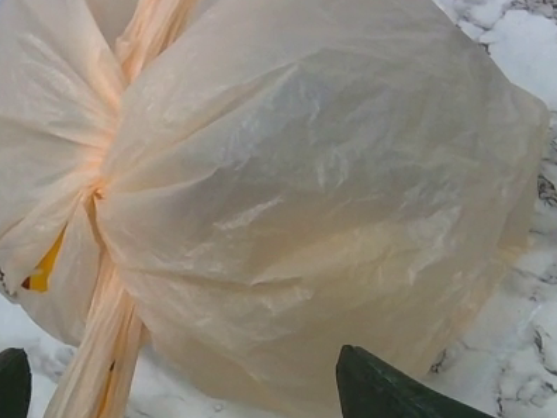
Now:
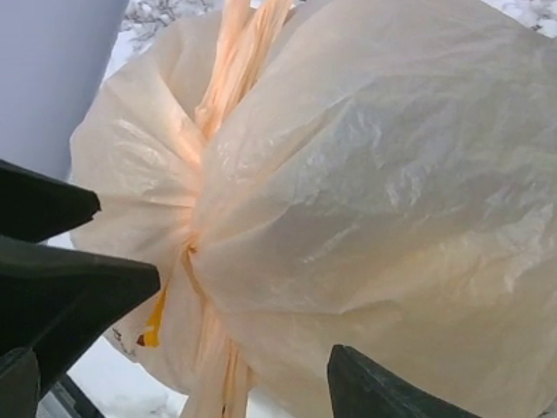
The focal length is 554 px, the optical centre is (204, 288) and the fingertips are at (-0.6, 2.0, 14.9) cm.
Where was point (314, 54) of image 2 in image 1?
[258, 8]
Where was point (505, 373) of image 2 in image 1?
[392, 356]
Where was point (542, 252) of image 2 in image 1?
[443, 250]
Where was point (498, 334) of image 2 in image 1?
[394, 320]
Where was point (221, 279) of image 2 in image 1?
[129, 232]
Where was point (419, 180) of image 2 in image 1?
[348, 163]
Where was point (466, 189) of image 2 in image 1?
[389, 179]
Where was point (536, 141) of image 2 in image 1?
[455, 142]
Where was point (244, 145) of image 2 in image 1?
[173, 93]
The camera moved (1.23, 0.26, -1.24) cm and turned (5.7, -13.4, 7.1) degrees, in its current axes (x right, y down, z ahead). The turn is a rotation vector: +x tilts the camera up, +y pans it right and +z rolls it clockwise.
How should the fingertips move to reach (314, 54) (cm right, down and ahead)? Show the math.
In image 1: (258, 8)
Lens distortion: small
Corrected for the turn = (258, 8) rotated by (-5.7, 13.4, -7.1) degrees = (356, 51)
Shift in x = 356 − 314 = 42 px
Pixels from centre = 356 − 204 = 152 px
Depth = (focal length × move right − pixels from centre × move ahead) ÷ shift = (554 × 1.23 − 152 × (-1.24)) ÷ 42 = (681.42 − (-188.48)) ÷ 42 = 869.9 ÷ 42 = 20.7 cm
Right of the camera = (x − centre x) × depth ÷ focal length = (314 − 204) × 20.7 ÷ 554 = 4.1 cm
Down from the camera = (y − centre y) × depth ÷ focal length = (54 − 288) × 20.7 ÷ 554 = -8.7 cm
Offset = (right, down, depth) − fingertips = (4.1, -8.7, 20.7) − (-0.6, 2.0, 14.9) = (4.7, -10.7, 5.8) cm
Would the fingertips close on that exact spot? no
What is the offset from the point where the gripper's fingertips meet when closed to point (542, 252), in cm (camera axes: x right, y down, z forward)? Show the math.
In image 1: (443, 250)
Lens distortion: small
Corrected for the turn = (443, 250) rotated by (-5.7, 13.4, -7.1) degrees = (611, 262)
Shift in x = 611 − 542 = 69 px
Pixels from centre = 611 − 204 = 407 px
Depth = (focal length × move right − pixels from centre × move ahead) ÷ shift = (554 × 1.23 − 407 × (-1.24)) ÷ 69 = (681.42 − (-504.68)) ÷ 69 = 1186.1 ÷ 69 = 17.2 cm
Right of the camera = (x − centre x) × depth ÷ focal length = (542 − 204) × 17.2 ÷ 554 = 10.5 cm
Down from the camera = (y − centre y) × depth ÷ focal length = (252 − 288) × 17.2 ÷ 554 = -1.1 cm
Offset = (right, down, depth) − fingertips = (10.5, -1.1, 17.2) − (-0.6, 2.0, 14.9) = (11.1, -3.1, 2.3) cm
Would the fingertips close on that exact spot? no
